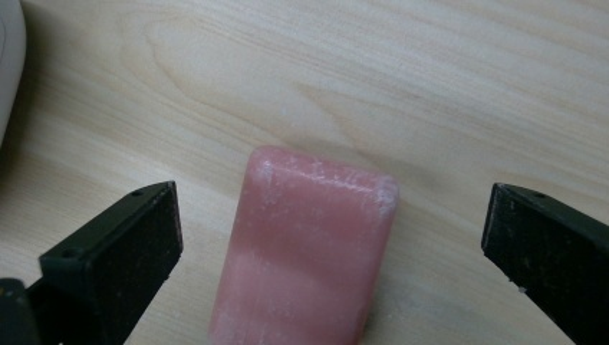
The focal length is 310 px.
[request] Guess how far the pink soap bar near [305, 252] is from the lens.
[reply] 0.108 m
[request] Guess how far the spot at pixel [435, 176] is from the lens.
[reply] 0.130 m
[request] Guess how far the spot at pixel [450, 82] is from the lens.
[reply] 0.127 m
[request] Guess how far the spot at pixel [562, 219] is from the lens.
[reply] 0.067 m
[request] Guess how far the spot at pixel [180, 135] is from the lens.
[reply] 0.136 m
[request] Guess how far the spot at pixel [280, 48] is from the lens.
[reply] 0.131 m
